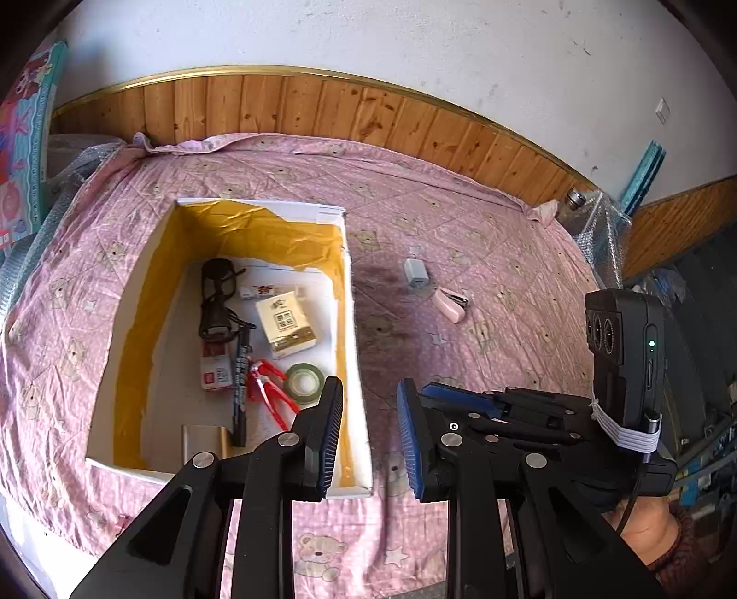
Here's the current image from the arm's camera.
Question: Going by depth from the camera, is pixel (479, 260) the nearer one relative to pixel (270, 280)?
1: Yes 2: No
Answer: 2

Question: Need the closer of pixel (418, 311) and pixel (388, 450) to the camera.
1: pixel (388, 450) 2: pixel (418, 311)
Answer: 1

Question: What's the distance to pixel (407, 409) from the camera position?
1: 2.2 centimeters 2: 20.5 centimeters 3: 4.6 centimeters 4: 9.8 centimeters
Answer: 4

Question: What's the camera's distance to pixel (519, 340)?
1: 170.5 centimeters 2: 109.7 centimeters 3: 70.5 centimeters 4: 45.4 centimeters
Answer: 4

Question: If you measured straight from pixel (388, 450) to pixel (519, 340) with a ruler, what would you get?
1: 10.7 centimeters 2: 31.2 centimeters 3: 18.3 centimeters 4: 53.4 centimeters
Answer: 2

